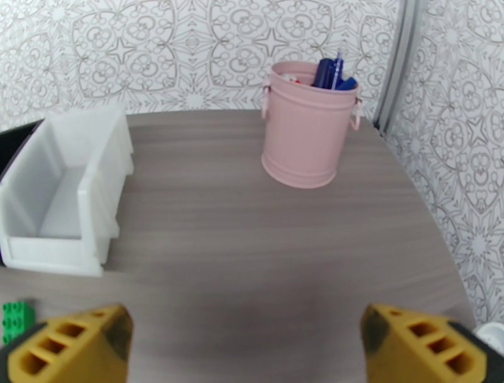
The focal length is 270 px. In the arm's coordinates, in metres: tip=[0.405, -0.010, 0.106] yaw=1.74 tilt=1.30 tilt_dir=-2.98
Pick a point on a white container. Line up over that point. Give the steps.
White container: pixel (62, 185)
Spot straight below the gripper: (250, 364)
Offset right in the image ≈ -0.234 m
Offset up in the image ≈ 0.167 m
Image right, in the arm's axes = (cos(yaw), sin(yaw)) = (cos(1.74), sin(1.74)) = (-0.168, 0.986)
Image up, in the arm's axes = (-sin(yaw), cos(yaw)) = (-0.986, -0.168)
Move = offset right × image right + offset up × image up = -0.234 × (-0.168, 0.986) + 0.167 × (-0.986, -0.168) = (-0.125, -0.259) m
Goal = tip + move = (0.405, -0.010) + (-0.125, -0.259) = (0.280, -0.269) m
Distance to move = √((-0.125)² + (-0.259)²) = 0.288 m
Already lined up (within 0.02 m)? 0.288 ≥ 0.02, so no
